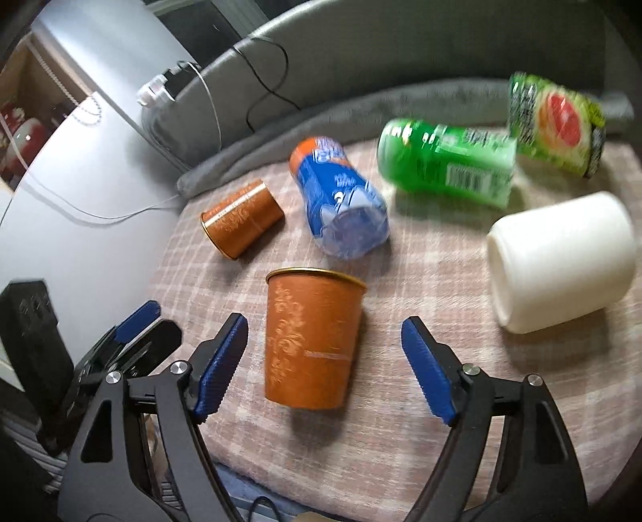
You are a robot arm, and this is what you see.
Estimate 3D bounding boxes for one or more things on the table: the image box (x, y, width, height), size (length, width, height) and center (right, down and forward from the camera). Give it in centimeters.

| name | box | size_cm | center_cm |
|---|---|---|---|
| orange paper cup | [265, 268, 101, 141] | [8.1, 5.2, 7.0] | [0.0, 5.6, 15.4] |
| blue plastic bottle | [290, 137, 99, 122] | [11.5, 5.8, 6.4] | [1.4, -6.0, 22.2] |

